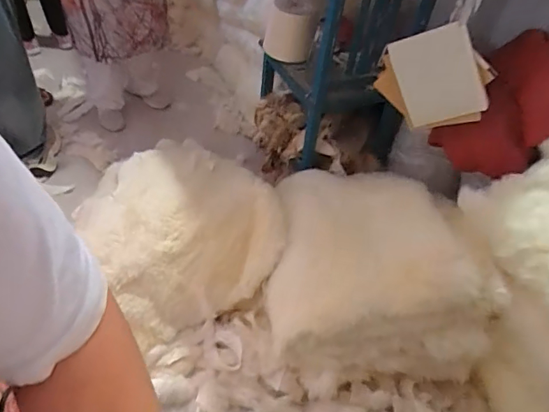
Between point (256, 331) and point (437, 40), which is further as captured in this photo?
point (256, 331)

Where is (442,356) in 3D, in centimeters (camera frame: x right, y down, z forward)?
(41.5, 37.3, 115.4)

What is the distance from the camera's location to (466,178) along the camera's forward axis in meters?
1.295

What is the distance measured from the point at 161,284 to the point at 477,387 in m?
0.873

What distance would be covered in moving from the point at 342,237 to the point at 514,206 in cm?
42.2

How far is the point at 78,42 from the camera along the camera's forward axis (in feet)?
5.164

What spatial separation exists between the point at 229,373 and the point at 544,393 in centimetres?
75.0

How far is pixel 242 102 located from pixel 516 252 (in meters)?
1.252

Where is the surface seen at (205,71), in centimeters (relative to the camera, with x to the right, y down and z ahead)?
(-31.1, -60.4, 201.8)

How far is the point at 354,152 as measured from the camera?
155.1 centimetres

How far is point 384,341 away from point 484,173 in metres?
0.550

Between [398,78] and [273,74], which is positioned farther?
[273,74]

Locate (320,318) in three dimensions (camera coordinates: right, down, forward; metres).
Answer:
(0.116, 0.288, 1.169)

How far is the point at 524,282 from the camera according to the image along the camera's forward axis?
1059 mm

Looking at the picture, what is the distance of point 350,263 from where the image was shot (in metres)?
1.224

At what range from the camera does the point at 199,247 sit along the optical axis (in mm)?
1238

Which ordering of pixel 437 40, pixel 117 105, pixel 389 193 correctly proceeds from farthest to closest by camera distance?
pixel 117 105 > pixel 389 193 > pixel 437 40

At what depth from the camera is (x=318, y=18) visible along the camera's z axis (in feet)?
4.302

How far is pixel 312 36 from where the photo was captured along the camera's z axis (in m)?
1.361

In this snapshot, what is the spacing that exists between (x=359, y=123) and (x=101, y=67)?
108.9 centimetres

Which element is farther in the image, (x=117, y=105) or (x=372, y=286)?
(x=117, y=105)

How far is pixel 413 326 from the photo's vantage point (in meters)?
1.098

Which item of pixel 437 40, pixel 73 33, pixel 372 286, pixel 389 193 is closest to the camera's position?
pixel 437 40
